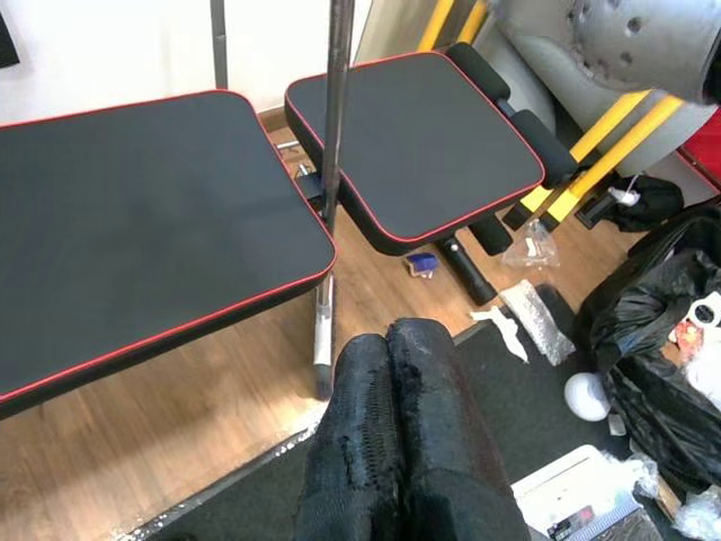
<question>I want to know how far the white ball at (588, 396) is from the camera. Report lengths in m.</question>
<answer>0.932 m.</answer>
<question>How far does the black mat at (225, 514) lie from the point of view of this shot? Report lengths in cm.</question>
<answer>72.4 cm.</answer>
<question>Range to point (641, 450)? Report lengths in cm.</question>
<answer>92.7 cm.</answer>
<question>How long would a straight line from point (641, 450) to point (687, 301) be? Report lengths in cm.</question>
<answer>32.3 cm.</answer>
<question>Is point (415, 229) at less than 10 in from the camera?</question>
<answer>No.</answer>
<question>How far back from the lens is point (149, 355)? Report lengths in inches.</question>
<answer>15.9 in.</answer>
